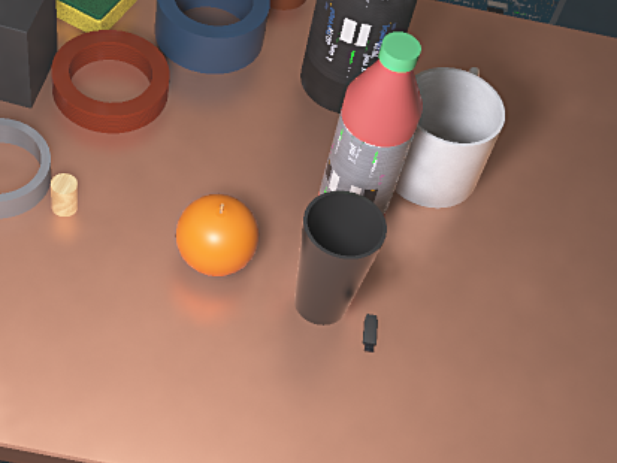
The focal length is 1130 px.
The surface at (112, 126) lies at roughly 1022mm from the camera.
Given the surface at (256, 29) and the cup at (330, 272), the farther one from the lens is the surface at (256, 29).
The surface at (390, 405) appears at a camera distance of 912mm.
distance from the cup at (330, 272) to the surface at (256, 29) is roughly 307mm
